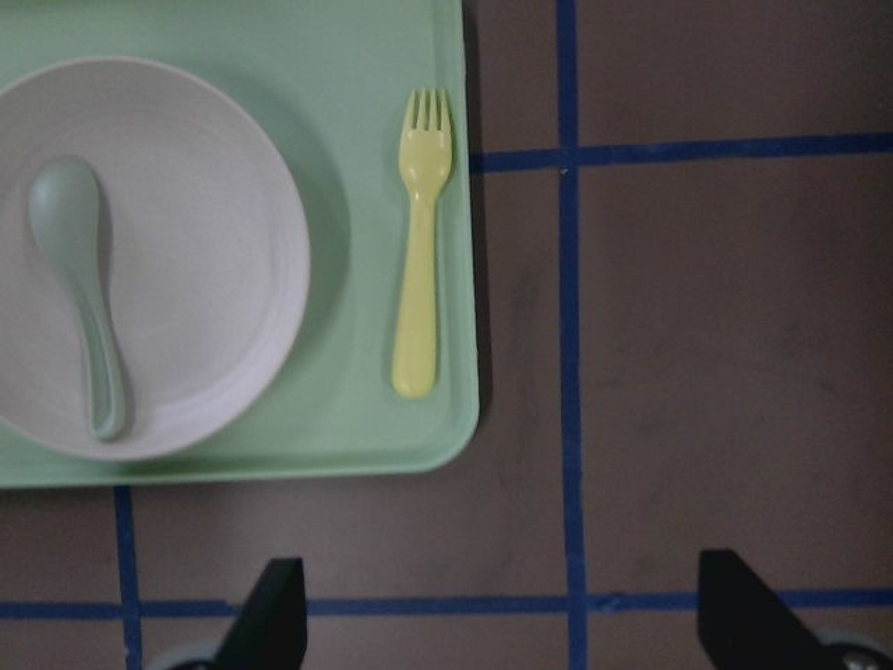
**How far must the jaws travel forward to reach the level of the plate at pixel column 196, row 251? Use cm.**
The approach depth from the fingertips to the plate at pixel column 196, row 251 is about 18.3 cm.

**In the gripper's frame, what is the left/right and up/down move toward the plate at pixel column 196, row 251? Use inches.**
The in-plane displacement from the gripper axis to the plate at pixel column 196, row 251 amounts to 5.7 in to the left and 3.3 in up.

